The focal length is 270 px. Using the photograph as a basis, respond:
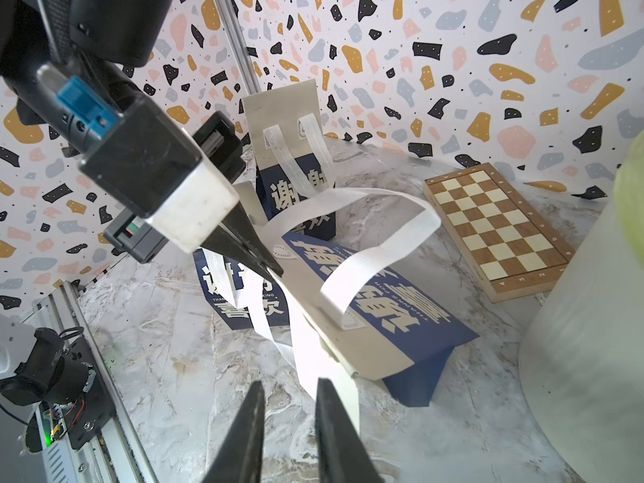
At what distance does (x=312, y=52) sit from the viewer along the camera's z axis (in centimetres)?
65.4

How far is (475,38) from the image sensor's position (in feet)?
1.534

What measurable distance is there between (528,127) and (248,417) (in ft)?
2.024

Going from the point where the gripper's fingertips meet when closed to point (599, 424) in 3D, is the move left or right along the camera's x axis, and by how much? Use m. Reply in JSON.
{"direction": "right", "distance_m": 0.231}

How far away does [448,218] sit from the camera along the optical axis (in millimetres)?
494

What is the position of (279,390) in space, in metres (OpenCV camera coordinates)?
(-0.064, 0.205, 0.396)

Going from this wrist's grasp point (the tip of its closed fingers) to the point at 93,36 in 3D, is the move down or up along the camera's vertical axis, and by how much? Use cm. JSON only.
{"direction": "up", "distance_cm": 15.3}

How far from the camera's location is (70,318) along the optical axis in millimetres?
550

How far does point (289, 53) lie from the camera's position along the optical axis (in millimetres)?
691

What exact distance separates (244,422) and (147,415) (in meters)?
0.471

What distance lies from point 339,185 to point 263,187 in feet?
0.820

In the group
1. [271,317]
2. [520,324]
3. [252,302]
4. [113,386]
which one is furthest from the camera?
[113,386]

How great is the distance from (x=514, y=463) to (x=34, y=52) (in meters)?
0.518

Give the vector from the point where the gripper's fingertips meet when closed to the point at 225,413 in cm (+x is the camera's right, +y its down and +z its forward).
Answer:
(-13.3, 18.8, 29.2)

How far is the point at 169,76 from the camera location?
65.6 centimetres

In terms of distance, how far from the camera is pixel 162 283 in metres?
0.560

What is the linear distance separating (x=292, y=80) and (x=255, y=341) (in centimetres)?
65.0

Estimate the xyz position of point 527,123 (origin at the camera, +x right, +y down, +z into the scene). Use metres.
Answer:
(0.346, -0.188, 0.505)

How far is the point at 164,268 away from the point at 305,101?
0.460 m

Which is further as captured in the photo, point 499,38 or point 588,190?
point 588,190

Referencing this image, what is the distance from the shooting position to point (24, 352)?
33.4cm

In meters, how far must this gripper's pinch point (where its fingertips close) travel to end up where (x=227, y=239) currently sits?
0.106

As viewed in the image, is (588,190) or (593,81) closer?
(593,81)

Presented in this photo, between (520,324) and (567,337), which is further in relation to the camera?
(520,324)

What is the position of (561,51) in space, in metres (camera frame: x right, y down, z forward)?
(0.336, -0.251, 0.423)

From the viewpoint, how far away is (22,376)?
0.330 metres

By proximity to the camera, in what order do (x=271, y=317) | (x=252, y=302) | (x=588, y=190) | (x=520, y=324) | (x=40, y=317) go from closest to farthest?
(x=252, y=302)
(x=271, y=317)
(x=520, y=324)
(x=588, y=190)
(x=40, y=317)
